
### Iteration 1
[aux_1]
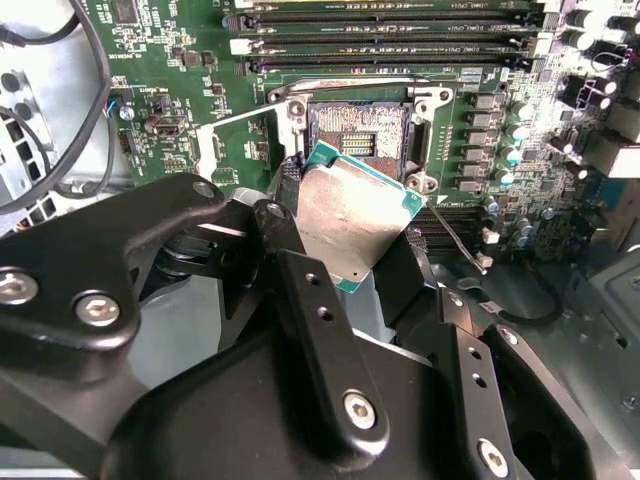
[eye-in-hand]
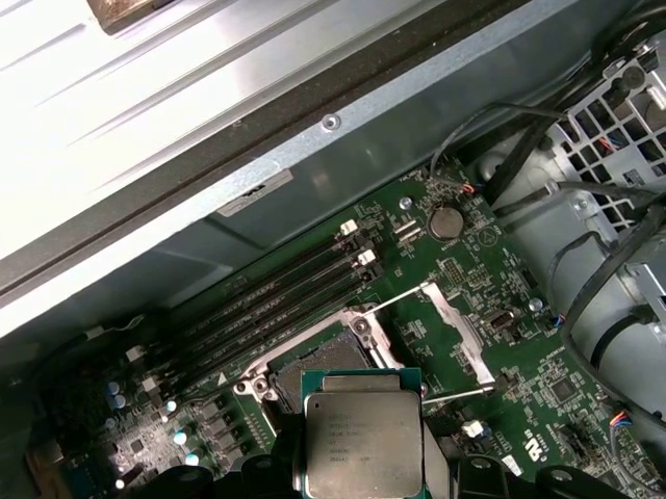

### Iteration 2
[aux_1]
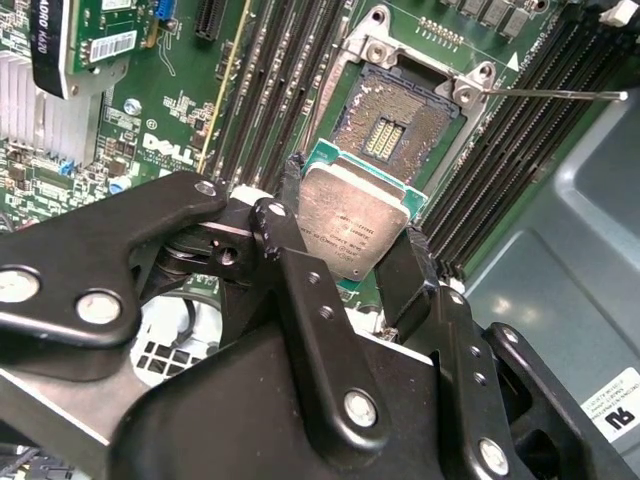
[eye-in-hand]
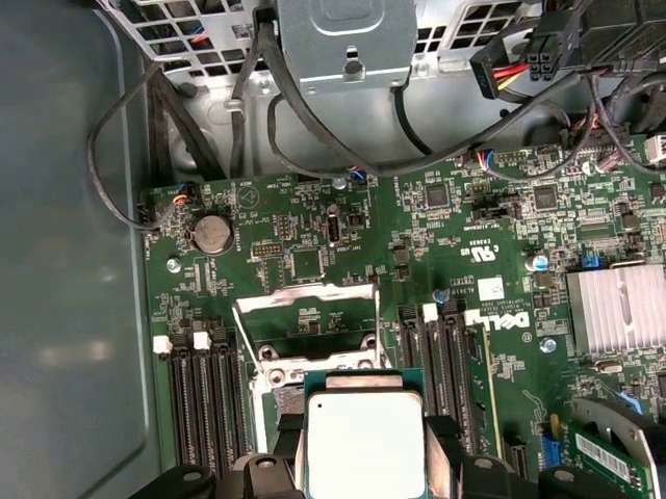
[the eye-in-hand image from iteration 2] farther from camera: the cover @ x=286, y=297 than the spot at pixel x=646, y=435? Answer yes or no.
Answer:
yes
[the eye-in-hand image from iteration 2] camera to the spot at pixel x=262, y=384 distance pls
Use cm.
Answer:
21.5
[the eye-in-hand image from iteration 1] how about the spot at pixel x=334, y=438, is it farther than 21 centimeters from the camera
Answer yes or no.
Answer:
no
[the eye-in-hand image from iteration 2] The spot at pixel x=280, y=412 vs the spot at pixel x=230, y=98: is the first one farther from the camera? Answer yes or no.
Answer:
no
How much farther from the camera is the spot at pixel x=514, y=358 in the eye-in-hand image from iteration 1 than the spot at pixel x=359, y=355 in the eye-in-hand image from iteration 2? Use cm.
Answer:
3.8
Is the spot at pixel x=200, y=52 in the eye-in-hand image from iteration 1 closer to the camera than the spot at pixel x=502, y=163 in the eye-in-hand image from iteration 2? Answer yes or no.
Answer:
no
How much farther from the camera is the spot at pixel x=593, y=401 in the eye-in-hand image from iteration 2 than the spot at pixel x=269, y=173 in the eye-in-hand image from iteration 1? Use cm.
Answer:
6.4
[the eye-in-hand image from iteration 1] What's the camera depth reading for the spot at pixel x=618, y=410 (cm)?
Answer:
23.9
